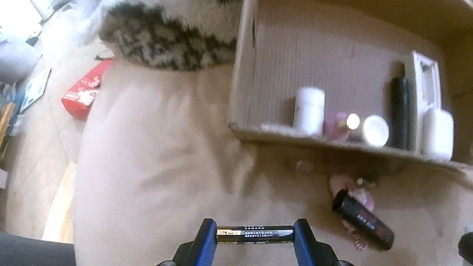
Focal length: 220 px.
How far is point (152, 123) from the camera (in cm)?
20.2
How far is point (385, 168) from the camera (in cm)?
19.5
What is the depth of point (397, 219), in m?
0.181
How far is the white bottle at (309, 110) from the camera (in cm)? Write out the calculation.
Physical span ≈ 2.6 cm
Edge pixels: (294, 109), (324, 112)
Span in the image = sqrt((324 - 294)^2 + (112 - 109)^2) = 30 px
Depth = focal length * physical span / span in the image = 220 * 2.6 / 30 = 19.1 cm
